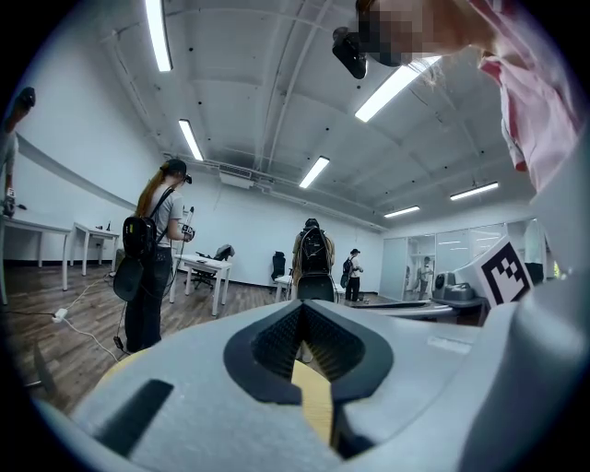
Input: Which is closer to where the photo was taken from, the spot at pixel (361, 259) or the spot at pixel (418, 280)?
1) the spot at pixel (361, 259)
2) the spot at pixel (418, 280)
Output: 2
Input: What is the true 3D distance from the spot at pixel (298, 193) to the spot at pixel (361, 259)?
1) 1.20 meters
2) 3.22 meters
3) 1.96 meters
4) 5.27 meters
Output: 2
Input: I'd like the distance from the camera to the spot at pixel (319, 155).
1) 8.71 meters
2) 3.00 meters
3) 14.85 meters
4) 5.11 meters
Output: 2
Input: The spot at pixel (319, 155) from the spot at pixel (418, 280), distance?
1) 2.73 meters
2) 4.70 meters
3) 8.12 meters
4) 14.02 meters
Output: 2
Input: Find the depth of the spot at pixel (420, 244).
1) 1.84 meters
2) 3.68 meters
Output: 2
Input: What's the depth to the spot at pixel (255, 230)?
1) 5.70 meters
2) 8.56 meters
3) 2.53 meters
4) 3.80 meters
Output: 4
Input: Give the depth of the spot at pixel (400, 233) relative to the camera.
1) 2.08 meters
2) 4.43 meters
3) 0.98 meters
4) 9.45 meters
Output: 2
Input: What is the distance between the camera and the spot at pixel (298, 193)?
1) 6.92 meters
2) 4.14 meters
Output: 2
